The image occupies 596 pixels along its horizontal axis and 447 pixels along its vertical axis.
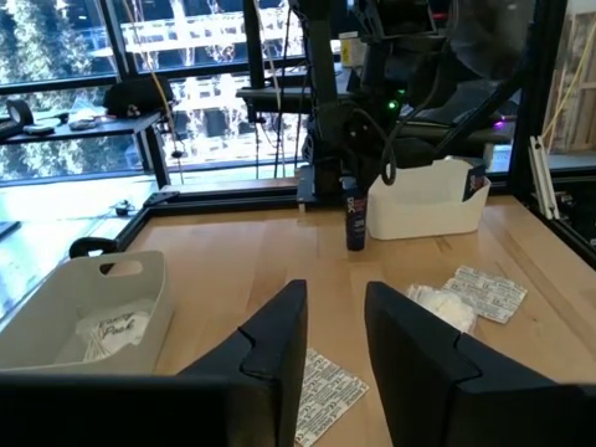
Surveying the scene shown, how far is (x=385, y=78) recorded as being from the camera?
498mm

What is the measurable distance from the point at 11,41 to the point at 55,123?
1.72 meters

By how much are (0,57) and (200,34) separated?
165.9 centimetres

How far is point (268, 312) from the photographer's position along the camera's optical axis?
0.273 feet

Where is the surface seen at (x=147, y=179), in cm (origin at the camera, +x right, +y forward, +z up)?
(-131.6, 350.3, 38.3)

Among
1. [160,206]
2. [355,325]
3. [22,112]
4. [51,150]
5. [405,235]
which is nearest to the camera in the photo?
[355,325]

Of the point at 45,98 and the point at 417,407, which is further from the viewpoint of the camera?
the point at 45,98

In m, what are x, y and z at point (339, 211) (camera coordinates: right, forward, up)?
(0.079, 0.768, 0.022)

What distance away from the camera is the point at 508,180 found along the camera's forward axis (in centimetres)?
76.8

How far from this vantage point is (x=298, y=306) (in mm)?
87

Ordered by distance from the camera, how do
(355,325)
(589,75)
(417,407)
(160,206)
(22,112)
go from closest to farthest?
1. (417,407)
2. (355,325)
3. (160,206)
4. (22,112)
5. (589,75)

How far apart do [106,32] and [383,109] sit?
10.714 ft

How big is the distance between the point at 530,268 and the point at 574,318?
0.342ft

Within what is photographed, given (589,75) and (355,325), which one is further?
(589,75)

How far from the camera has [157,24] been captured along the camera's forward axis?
3.00m

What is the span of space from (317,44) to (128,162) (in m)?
3.05

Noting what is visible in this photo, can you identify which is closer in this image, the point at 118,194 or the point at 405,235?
the point at 405,235

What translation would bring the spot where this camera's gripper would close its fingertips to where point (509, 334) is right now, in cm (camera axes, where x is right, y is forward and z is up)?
(22.7, 33.7, -10.5)

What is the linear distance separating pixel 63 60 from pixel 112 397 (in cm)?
384.5

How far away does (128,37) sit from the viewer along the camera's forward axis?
3.06m

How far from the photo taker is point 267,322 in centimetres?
7.8

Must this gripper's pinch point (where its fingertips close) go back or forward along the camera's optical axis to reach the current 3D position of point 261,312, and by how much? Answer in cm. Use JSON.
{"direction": "back", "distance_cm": 2.5}

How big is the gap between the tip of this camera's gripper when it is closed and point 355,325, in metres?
0.39

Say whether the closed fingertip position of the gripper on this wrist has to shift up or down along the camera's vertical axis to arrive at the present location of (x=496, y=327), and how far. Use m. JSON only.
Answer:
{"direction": "down", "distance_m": 0.099}

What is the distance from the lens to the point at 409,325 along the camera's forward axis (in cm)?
7.7

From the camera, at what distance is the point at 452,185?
73.6 centimetres

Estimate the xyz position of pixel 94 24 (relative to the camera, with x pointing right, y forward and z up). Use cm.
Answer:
(-154.1, 303.9, 151.2)
